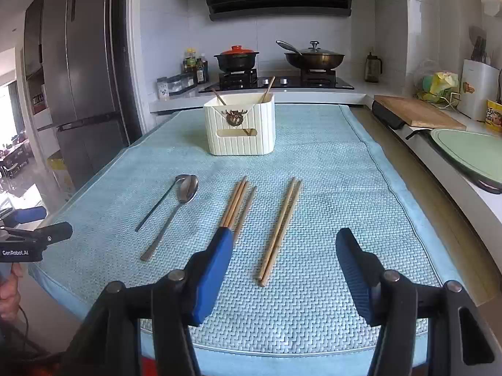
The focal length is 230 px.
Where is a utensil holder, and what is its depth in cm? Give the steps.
Position in the image: (241, 127)
Endpoints: (206, 125), (275, 123)
Size in pixels = sqrt((275 - 206)^2 + (125 - 123)^2) = 69 px
Real size ≈ 16.2 cm
Distance = focal length * real size / size in pixels = 230 * 16.2 / 69 = 54.0 cm
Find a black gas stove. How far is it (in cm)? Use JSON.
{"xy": [310, 79], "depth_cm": 109.3}
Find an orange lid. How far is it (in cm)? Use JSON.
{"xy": [236, 49], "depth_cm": 108.0}
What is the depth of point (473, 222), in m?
0.27
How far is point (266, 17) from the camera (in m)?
1.21
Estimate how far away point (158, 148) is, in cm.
60.3
